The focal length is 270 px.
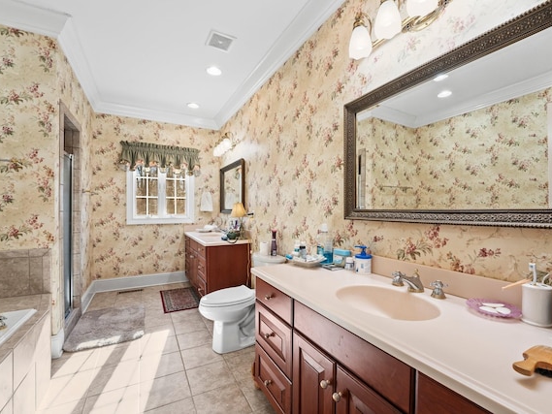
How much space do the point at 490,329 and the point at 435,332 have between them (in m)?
0.18

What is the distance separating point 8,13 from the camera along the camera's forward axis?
6.60 ft

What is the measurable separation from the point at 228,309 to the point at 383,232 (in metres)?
1.37

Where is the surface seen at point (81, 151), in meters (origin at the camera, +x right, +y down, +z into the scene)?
(-2.21, -0.63, 3.09)

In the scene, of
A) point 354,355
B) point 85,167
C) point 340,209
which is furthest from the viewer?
point 85,167

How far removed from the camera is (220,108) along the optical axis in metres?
3.92

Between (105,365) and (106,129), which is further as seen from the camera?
(106,129)

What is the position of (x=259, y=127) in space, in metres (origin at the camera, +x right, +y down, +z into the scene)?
(-0.18, -0.88, 2.95)

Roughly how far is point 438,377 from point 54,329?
2.75 metres

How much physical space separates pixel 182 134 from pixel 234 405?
12.4 feet

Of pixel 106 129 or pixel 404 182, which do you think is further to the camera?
pixel 106 129

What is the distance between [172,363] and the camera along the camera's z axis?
2101mm

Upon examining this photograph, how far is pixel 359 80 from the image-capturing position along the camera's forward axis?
1.61m

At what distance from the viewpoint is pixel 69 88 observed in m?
2.55

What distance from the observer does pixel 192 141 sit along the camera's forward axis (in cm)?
437

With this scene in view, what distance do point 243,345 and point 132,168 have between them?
3.02 metres

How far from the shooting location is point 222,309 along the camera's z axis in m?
2.12

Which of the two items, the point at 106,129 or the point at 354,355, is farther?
the point at 106,129

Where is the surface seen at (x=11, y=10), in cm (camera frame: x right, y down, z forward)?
(-194, -145, 201)

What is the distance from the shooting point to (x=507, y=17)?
962 mm

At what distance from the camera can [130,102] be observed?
3.80m

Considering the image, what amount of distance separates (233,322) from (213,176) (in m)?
2.78

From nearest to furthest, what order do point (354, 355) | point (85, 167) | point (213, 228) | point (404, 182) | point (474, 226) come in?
point (354, 355) < point (474, 226) < point (404, 182) < point (85, 167) < point (213, 228)
